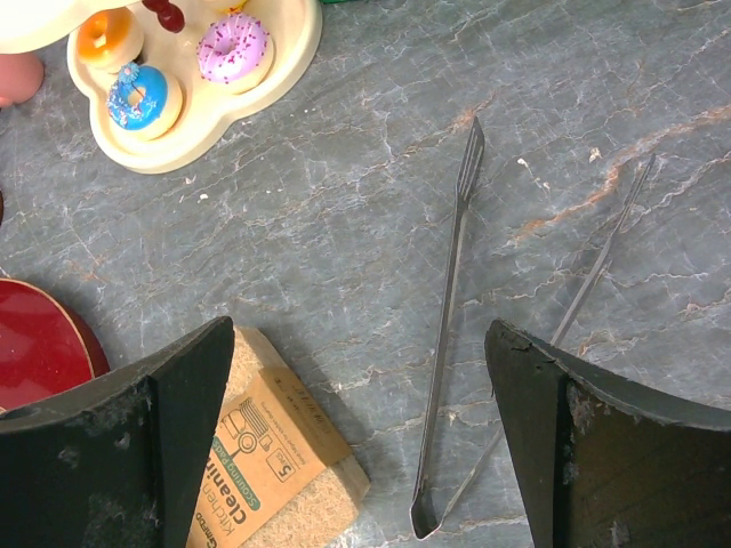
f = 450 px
* **point (x=233, y=430)/point (x=462, y=75) farther from lens:** point (x=462, y=75)
* **point (x=644, y=421) depth (from camera):** 0.07m
* **depth to point (x=219, y=392):** 0.14m
* **point (x=447, y=166) observed depth:** 0.34m
* **point (x=644, y=78) depth (from camera):** 0.31m
* **depth at point (x=304, y=394):** 0.32m
